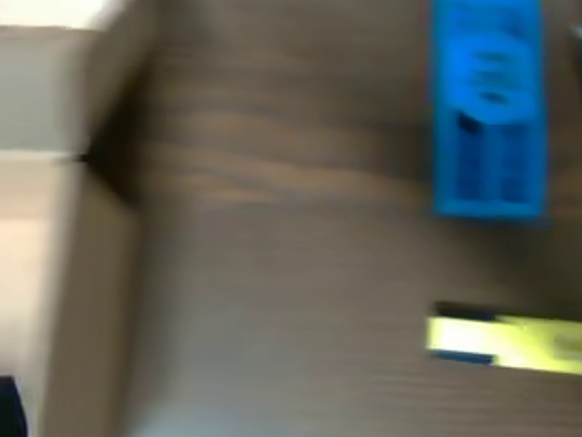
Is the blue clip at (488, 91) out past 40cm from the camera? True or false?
false
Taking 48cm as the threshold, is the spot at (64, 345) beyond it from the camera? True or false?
false
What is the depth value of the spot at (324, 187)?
about 33.8cm
